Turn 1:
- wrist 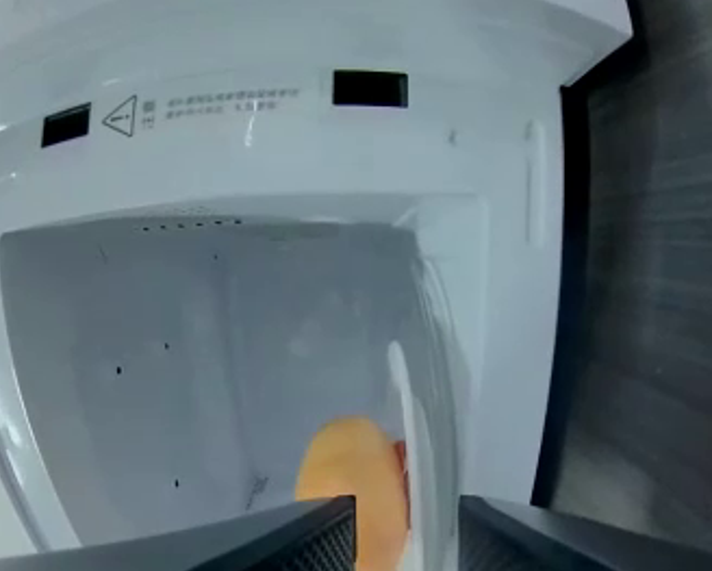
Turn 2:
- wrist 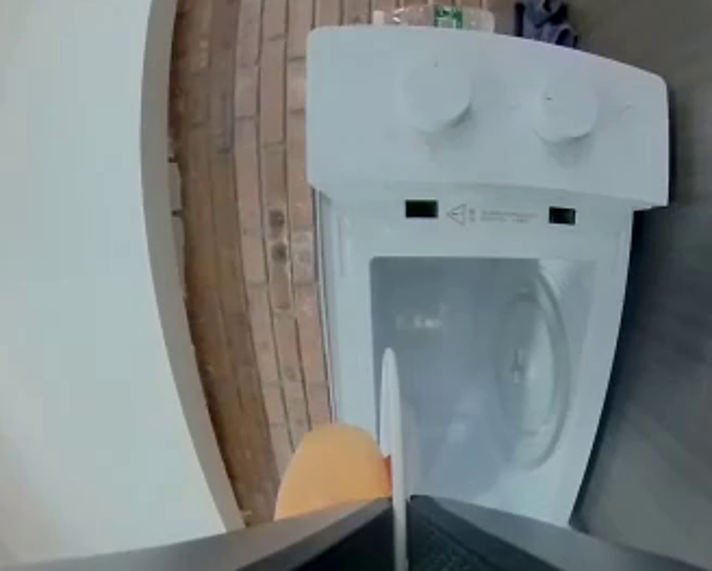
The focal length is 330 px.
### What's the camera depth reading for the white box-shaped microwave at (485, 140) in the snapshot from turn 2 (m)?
0.176 metres

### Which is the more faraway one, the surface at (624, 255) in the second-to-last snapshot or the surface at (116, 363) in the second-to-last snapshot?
the surface at (116, 363) in the second-to-last snapshot

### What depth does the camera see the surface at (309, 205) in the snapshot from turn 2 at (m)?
0.711 metres

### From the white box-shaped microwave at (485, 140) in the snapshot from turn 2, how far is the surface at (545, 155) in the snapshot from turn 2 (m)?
0.040 metres

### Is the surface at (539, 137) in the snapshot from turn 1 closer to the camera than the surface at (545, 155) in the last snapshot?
yes

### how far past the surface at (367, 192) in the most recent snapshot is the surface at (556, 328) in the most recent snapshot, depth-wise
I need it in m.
0.069 metres

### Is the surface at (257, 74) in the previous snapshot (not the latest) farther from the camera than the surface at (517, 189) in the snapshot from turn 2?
no

